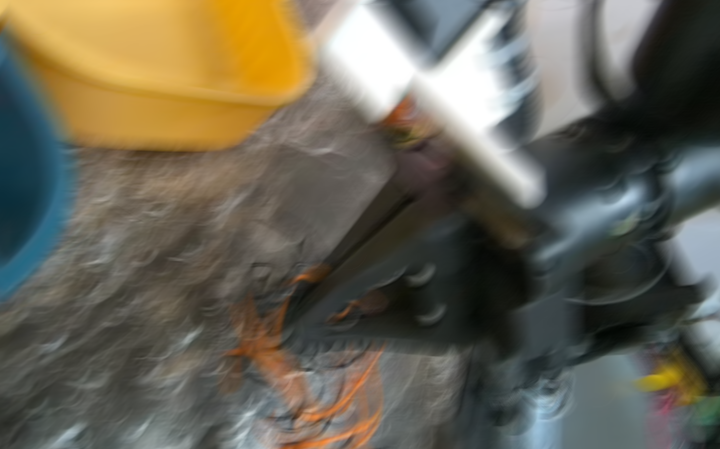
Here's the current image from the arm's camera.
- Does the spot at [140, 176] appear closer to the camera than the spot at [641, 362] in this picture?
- Yes.
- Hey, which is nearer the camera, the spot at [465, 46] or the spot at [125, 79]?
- That's the spot at [465, 46].
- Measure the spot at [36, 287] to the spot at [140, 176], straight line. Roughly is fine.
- I get 7 cm.
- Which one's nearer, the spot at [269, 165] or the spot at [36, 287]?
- That's the spot at [36, 287].
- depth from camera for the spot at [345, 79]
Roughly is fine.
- The spot at [345, 79] sits about 10 cm away.
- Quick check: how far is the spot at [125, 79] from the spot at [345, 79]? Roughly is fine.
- Estimated: 9 cm.
